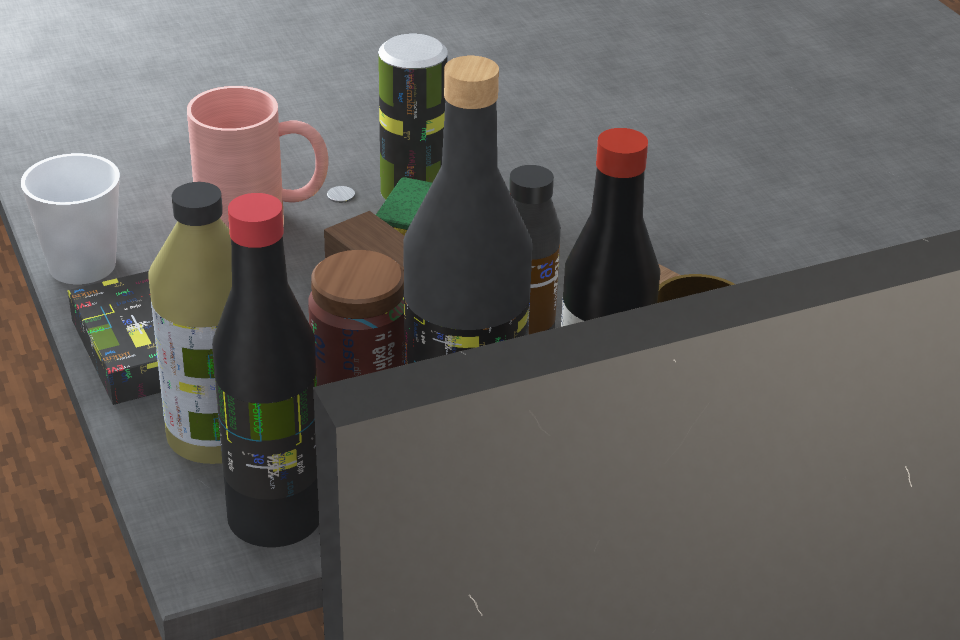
Q: What's the range from the camera to the cup near (76, 225)?
A. 1261 mm B. 674 mm C. 361 mm
A: A
Q: In this picture, how far from the camera is the bottle near (191, 318)?
A. 596 mm B. 1070 mm
A: B
Q: Q: distance between the cup near (76, 225) and the surface at (64, 423)?
A. 668 mm B. 1294 mm
A: B
Q: Depth of the mug near (246, 147) minus depth of the surface at (636, 587)?
A. 704 mm B. 376 mm
A: A
Q: Report the depth difference of the surface at (64, 423) with respect to the surface at (419, 327).
A. 1472 mm B. 3130 mm
A: A
